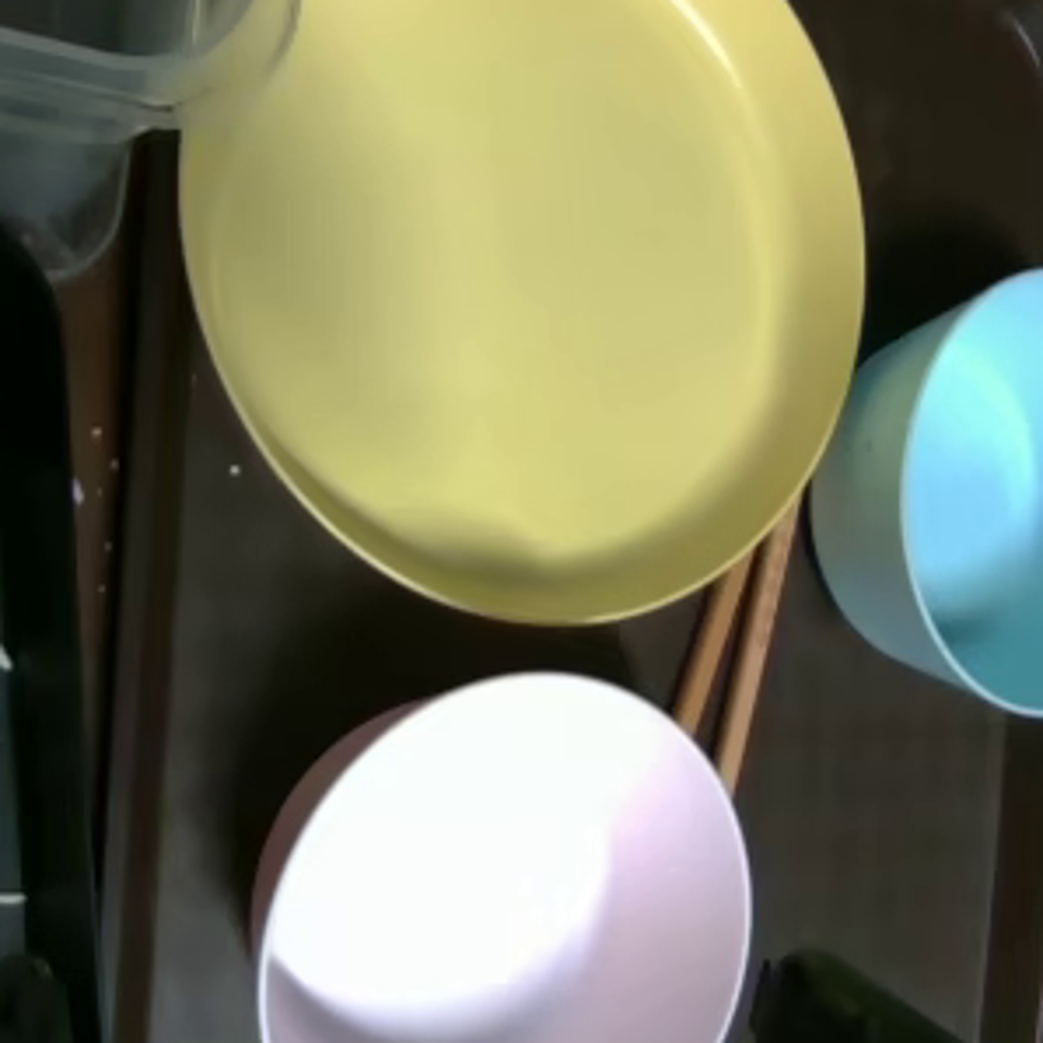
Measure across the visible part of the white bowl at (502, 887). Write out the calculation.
Physical size ≈ 11.3 cm
Edge pixels: (260, 952), (747, 952)
Size in the image = 747 - 260 = 487 px
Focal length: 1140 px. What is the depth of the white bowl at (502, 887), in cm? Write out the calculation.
Distance from the camera = focal length · physical size / size in the image = 1140 · 11.3 / 487 = 26.5 cm
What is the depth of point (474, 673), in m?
0.286
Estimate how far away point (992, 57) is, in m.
0.349
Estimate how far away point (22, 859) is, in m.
0.243
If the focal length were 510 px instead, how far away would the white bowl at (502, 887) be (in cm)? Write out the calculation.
Distance from the camera = focal length · physical size / size in the image = 510 · 11.3 / 487 = 11.8 cm
